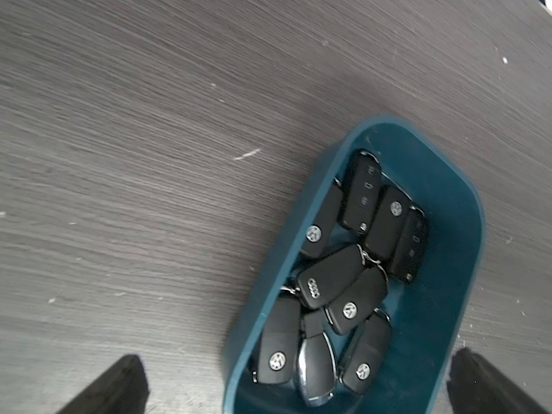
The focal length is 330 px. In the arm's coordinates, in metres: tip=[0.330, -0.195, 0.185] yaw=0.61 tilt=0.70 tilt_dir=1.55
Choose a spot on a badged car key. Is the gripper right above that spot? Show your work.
Badged car key: pixel (349, 310)
Spot straight below the gripper: (192, 278)
Error right in the picture ≈ 0.127 m
Error up in the picture ≈ -0.031 m
Picture right, in the arm's axes = (cos(yaw), sin(yaw)) = (cos(0.61), sin(0.61)) = (0.820, 0.573)
Picture up, in the arm's axes = (-sin(yaw), cos(yaw)) = (-0.573, 0.820)
Move = error right * picture right + error up * picture up = 0.127 * (0.820, 0.573) + (-0.031) * (-0.573, 0.820) = (0.122, 0.047) m
Goal = tip + move = (0.330, -0.195) + (0.122, 0.047) = (0.452, -0.148) m
Length of the move = sqrt(0.122^2 + 0.047^2) = 0.131 m
Lined up (within 0.02 m)? 0.131 >= 0.02, so no
